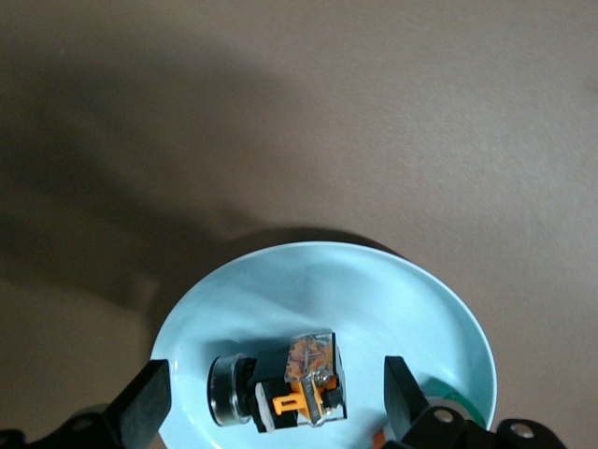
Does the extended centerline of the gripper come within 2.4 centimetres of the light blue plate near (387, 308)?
No
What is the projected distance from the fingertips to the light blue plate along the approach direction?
Approximately 3.0 centimetres
